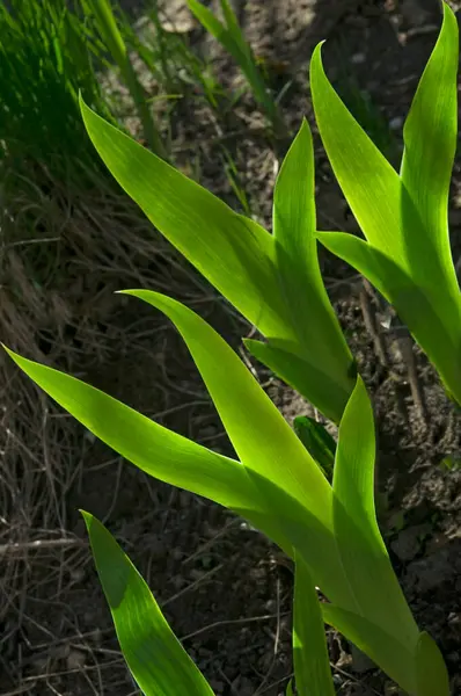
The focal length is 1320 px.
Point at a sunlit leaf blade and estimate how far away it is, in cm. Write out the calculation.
Position in the image: (264, 448)
Opposite edges: (155, 292), (350, 606)
Apparent span = √((350 - 155)² + (606 - 292)²) = 370 px
True span ≈ 15.2 cm
Distance = focal length × true span / apparent span = 1320 × 15.2 / 370 = 54.2 cm
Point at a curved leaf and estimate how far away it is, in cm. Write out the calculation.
Position in the image: (306, 266)
Opposite edges: (304, 120), (341, 412)
Apparent span = √((341 - 304)² + (412 - 120)²) = 294 px
True span ≈ 13.3 cm
Distance = focal length × true span / apparent span = 1320 × 13.3 / 294 = 59.7 cm
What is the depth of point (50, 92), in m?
0.777
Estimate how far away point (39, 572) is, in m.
0.749
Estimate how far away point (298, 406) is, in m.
0.755
